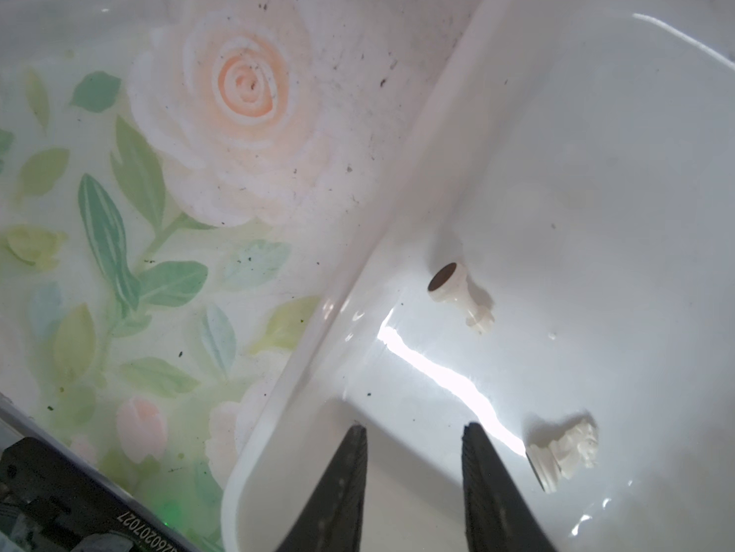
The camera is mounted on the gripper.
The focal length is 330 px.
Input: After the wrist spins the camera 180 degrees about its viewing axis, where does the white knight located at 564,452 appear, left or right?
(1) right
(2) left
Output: (2) left
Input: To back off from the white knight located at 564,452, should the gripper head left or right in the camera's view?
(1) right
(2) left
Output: (2) left
